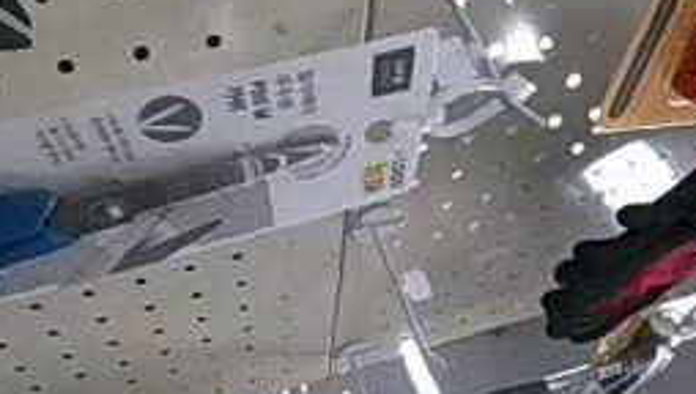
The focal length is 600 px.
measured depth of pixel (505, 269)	48.8 cm
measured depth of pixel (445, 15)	27.9 cm
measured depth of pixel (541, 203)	43.0 cm
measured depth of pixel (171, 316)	36.7 cm
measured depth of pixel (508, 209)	42.1 cm
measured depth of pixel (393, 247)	40.2 cm
